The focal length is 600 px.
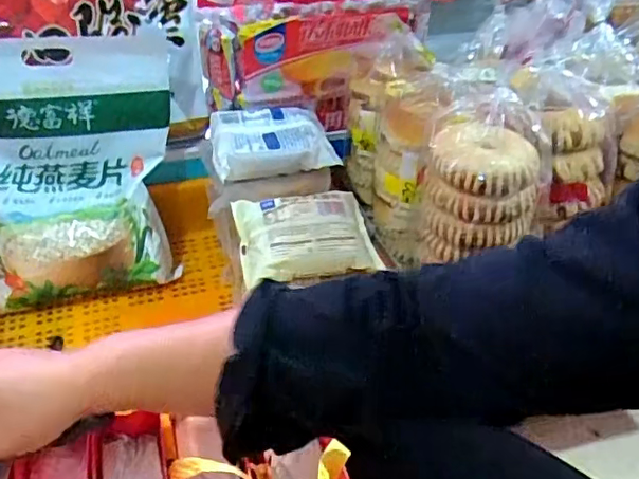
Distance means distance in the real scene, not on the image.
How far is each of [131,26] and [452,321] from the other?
626 mm

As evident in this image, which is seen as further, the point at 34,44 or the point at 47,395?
the point at 34,44

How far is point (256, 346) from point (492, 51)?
52.9 centimetres

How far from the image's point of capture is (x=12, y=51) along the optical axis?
0.731m

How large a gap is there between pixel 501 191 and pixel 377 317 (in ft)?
0.967

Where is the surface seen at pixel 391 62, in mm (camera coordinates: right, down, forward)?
(91, -224, 764)

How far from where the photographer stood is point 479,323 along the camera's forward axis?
1.095 feet

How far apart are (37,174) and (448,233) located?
52.8 centimetres

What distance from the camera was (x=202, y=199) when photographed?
2.900 ft

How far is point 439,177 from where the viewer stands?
2.015 ft

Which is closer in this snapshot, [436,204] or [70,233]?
[436,204]

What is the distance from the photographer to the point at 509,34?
2.325ft

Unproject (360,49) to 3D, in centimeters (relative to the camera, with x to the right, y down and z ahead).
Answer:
(5.4, -25.4, 80.2)

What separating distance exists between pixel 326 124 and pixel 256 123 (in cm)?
12.1

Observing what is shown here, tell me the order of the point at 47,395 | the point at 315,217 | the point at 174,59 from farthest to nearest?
the point at 174,59 → the point at 315,217 → the point at 47,395

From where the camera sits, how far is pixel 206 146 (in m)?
0.845

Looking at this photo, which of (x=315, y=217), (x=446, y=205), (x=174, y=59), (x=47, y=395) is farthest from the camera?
(x=174, y=59)

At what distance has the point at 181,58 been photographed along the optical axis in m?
0.805

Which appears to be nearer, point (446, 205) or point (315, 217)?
point (446, 205)

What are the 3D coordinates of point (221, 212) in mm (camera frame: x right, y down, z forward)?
(-126, -36, 770)

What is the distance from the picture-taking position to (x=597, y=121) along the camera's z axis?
2.097ft

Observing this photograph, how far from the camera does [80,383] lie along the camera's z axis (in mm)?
375

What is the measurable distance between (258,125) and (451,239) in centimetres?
31.9
